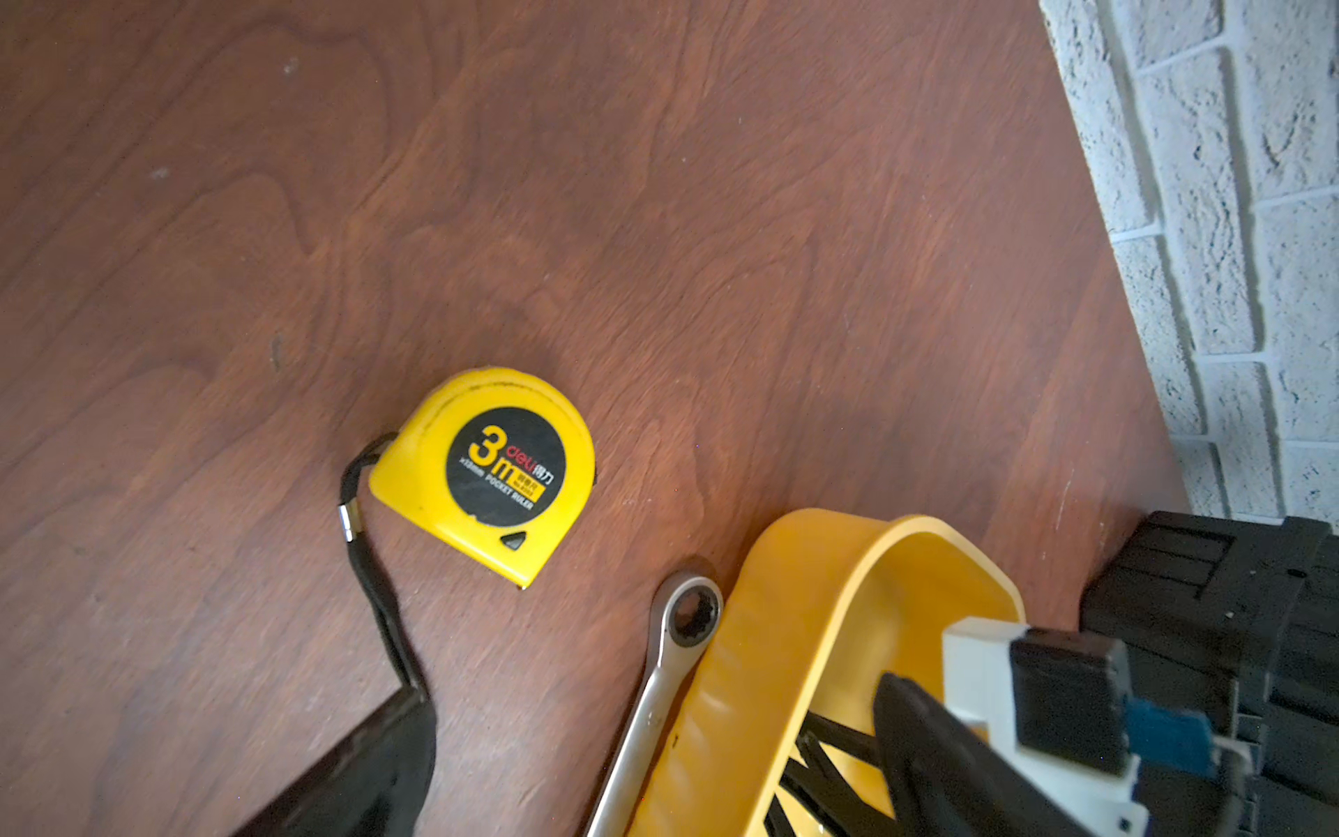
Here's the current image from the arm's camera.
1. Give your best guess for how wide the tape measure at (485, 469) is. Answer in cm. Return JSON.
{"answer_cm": 5.6}
